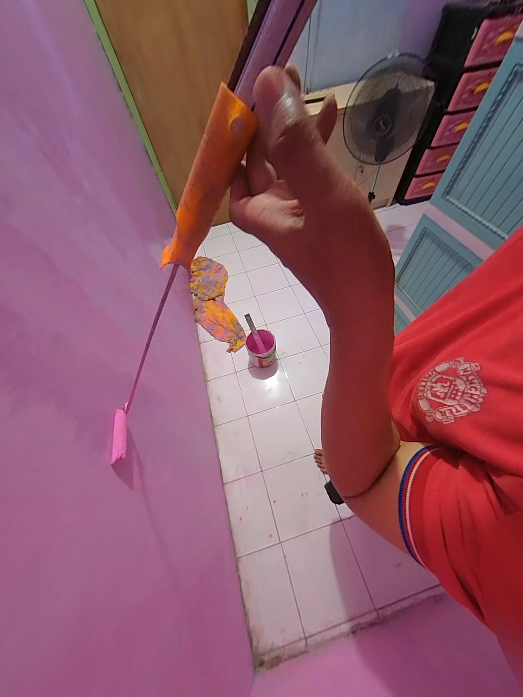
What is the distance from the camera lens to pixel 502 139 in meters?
0.594

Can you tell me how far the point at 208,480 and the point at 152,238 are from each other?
1.426 metres

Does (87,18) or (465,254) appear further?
(87,18)

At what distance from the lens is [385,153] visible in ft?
4.530

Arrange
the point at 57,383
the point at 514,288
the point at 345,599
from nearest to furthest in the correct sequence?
the point at 514,288
the point at 57,383
the point at 345,599

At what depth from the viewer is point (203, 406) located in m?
1.264

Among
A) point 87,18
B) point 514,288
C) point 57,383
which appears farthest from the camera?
point 87,18

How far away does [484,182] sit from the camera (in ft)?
2.143

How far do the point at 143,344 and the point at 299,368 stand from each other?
0.958 meters

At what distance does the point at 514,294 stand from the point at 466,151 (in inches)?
30.97

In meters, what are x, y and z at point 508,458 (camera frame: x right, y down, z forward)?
(0.152, 0.068, 0.140)

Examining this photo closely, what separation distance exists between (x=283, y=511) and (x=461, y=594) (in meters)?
1.096

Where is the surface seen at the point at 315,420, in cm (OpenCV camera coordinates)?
(29.9, 39.8, 125.8)

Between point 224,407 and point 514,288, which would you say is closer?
point 514,288

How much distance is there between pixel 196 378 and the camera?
1.354 m

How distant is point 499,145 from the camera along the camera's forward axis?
60.3 cm

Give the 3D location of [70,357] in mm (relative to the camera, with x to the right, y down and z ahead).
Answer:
(-366, 17, 434)

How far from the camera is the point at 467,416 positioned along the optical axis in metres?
0.173

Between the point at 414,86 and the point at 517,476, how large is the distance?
7.406 feet

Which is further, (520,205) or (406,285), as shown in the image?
(406,285)

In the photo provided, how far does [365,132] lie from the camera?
122.1cm

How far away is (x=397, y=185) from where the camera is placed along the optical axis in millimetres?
1961

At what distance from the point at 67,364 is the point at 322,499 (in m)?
1.161
